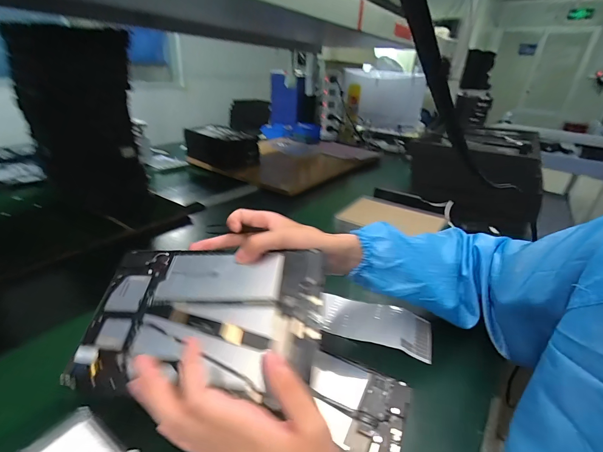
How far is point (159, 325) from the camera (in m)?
0.31
